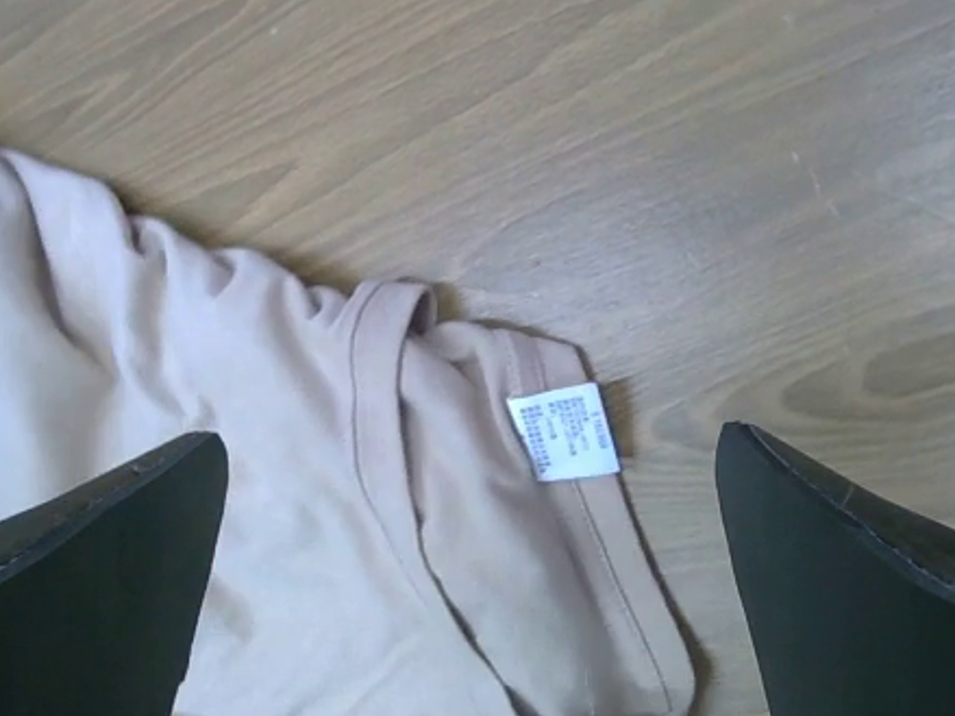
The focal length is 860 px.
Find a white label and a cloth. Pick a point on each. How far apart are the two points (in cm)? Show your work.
White label: pixel (564, 427), depth ≈ 28.7 cm
Cloth: pixel (433, 612), depth ≈ 31.8 cm
Gap across the image ≈ 8.5 cm
Depth gap = 31.8 - 28.7 = 3.1 cm
Straight-line distance = √(gap across the image² + depth gap²) = √(8.5² + 3.1²) = 9.0 cm
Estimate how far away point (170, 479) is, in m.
0.124
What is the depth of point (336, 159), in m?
0.327
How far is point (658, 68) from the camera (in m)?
0.266
